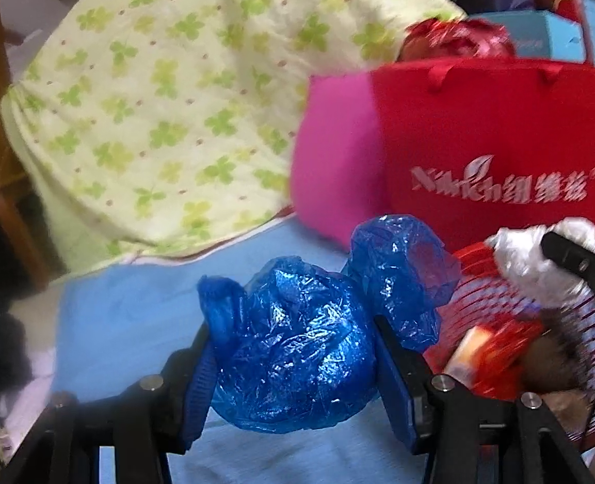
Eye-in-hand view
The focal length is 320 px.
* **depth to the spot at [335, 47]:** 67.6 centimetres.
* **the spot at [313, 417] camera distance:** 9.4 centimetres.
* **farther from viewpoint the spot at [477, 44] vs the spot at [153, 288]:** The spot at [153, 288].
* **front-most of the spot at [299, 110], the spot at [256, 447]:** The spot at [256, 447].
* **depth at the spot at [538, 133]:** 27.5 centimetres.
